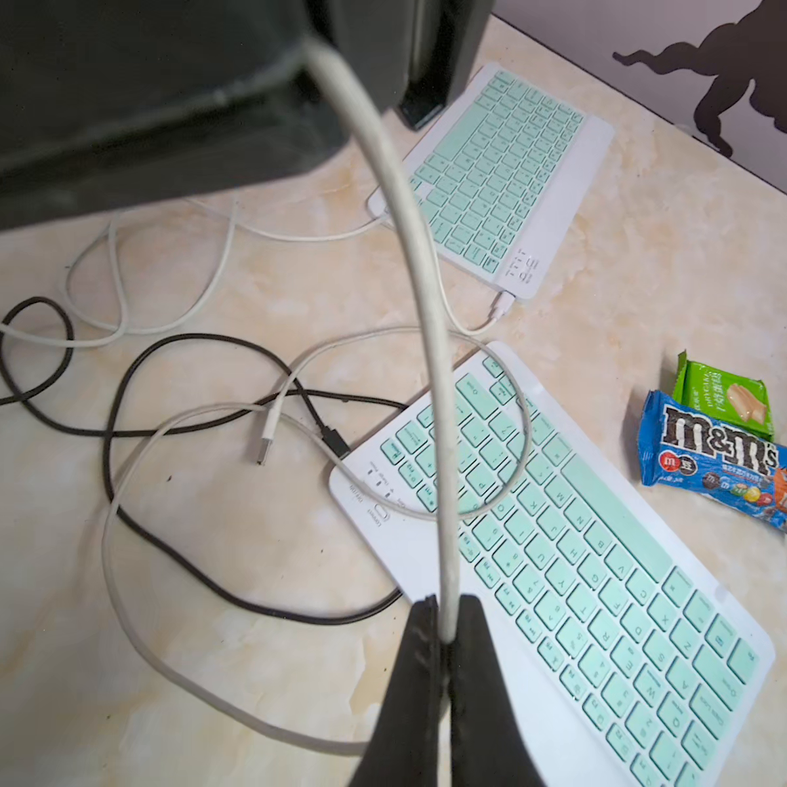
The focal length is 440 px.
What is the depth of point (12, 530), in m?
0.220
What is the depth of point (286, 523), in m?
0.245
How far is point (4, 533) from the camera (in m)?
0.219
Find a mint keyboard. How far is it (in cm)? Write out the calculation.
Location: (479, 184)
Endpoints: (442, 139), (539, 196)
Apparent size = √((539 - 442)² + (196 - 139)²) = 113 px
Actual size ≈ 10.1 cm
Distance from the camera = focal length × actual size / apparent size = 440 × 10.1 / 113 = 39.3 cm
